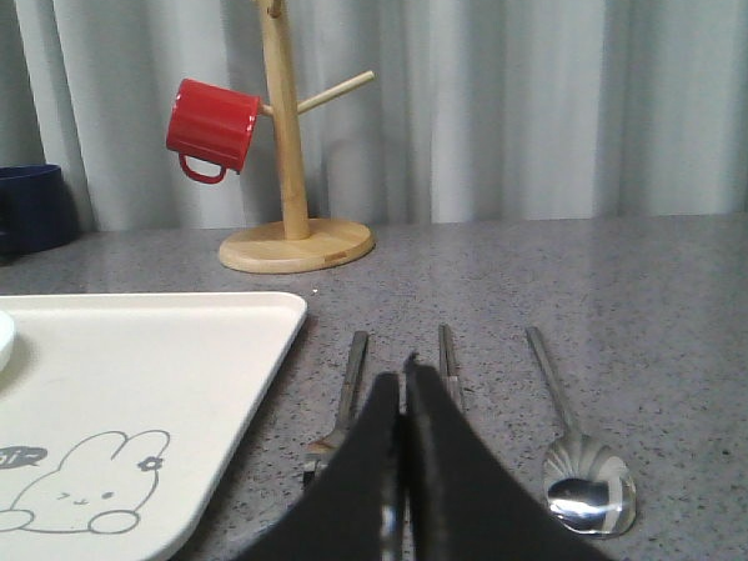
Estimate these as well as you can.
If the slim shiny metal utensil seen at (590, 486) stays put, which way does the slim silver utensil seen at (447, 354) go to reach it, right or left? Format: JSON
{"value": "right"}
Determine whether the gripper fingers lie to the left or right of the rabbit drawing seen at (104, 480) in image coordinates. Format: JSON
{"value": "right"}
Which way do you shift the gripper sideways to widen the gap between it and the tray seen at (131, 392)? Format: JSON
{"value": "right"}
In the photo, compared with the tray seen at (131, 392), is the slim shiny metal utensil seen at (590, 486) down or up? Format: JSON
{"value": "down"}
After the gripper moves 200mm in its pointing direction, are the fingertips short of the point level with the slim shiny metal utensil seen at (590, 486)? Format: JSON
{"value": false}
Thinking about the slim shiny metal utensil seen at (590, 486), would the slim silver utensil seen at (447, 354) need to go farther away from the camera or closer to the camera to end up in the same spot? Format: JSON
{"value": "closer"}
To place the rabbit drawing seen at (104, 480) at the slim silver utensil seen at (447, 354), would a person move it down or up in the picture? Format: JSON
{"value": "up"}
